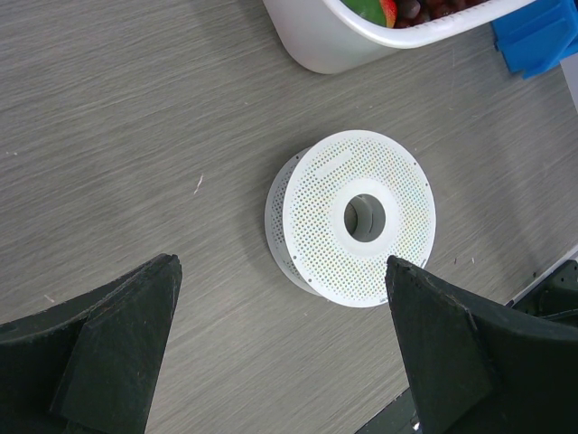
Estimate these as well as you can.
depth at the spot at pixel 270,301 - 16.7 in
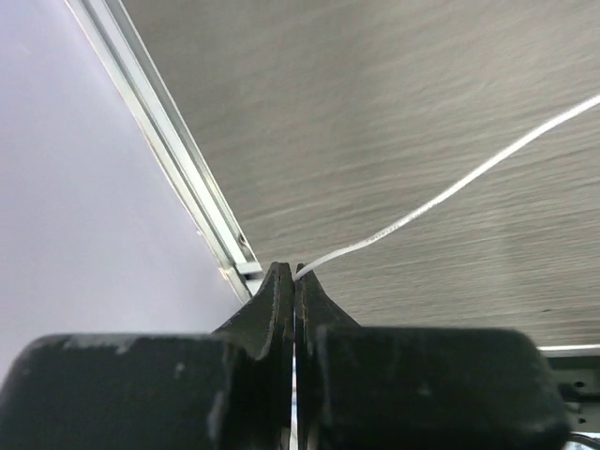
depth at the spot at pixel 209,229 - 12.4 in
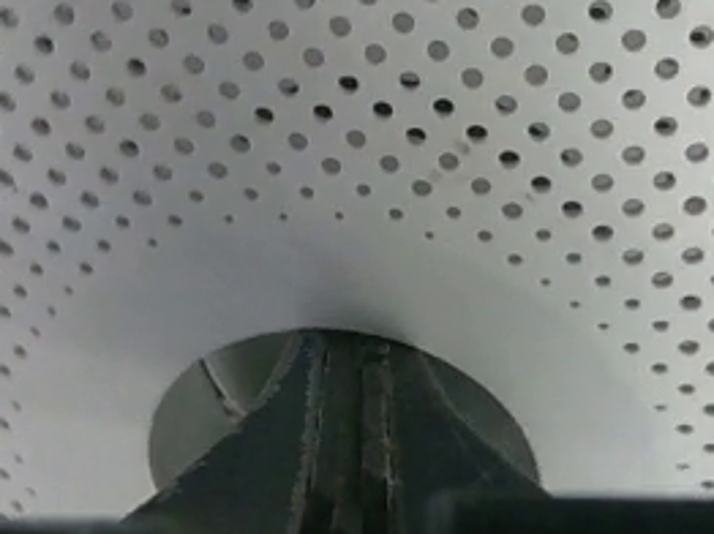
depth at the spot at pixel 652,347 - 4.9 in
